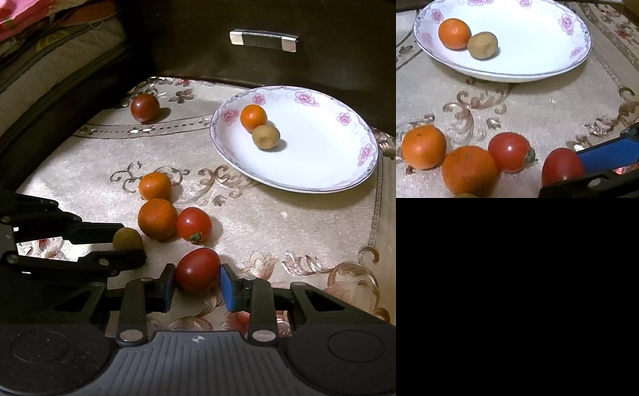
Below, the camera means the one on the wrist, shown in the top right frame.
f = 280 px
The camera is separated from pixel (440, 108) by 224 mm.
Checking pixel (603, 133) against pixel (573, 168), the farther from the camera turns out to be pixel (603, 133).
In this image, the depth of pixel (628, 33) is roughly 373 mm.
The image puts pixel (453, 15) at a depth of 310 mm.
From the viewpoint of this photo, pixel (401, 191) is 164 mm away.
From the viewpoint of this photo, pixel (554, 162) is 168 mm away.
